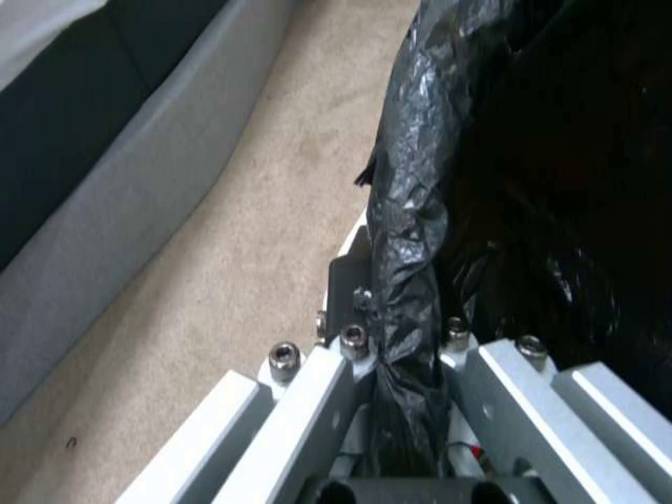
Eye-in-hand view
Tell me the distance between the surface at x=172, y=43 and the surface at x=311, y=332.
I get 48.8 cm.
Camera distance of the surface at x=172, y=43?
Approximately 62.3 cm.
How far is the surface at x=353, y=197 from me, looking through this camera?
61.6 cm from the camera.
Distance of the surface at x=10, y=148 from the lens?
42.4 cm from the camera.
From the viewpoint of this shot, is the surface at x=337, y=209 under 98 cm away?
yes
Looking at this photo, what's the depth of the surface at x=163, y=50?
60.9 cm from the camera.
